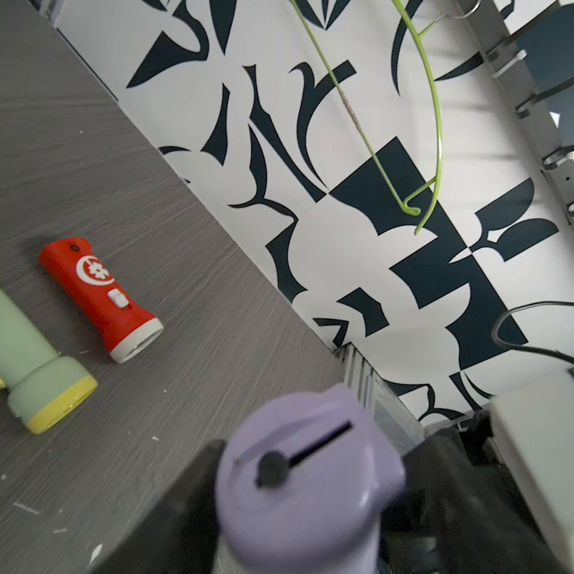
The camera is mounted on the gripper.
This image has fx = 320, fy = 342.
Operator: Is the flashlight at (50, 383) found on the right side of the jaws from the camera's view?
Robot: No
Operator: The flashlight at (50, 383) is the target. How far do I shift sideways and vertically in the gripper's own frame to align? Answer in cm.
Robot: left by 19 / down by 8
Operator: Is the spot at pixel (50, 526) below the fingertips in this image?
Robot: Yes
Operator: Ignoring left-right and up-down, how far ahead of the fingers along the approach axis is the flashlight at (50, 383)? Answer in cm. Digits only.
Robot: 11
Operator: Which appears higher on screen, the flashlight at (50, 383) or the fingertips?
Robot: The flashlight at (50, 383)
